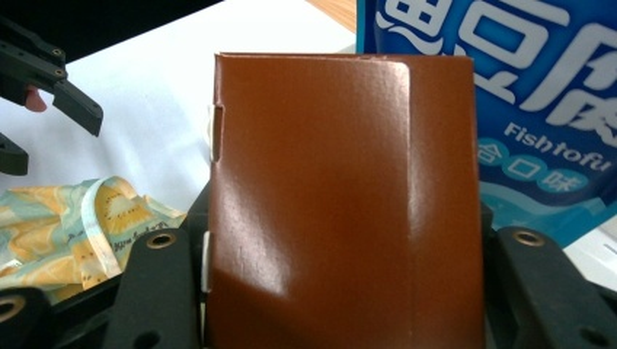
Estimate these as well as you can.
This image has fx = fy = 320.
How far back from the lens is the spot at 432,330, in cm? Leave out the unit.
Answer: 6.6
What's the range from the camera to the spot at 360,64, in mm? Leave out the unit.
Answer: 69
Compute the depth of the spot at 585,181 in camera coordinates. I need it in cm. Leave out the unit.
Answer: 12.8
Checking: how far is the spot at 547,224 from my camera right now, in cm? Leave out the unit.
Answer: 16.4
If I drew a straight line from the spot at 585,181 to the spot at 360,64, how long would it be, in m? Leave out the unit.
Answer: 0.121
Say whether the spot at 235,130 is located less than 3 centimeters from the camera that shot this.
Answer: no
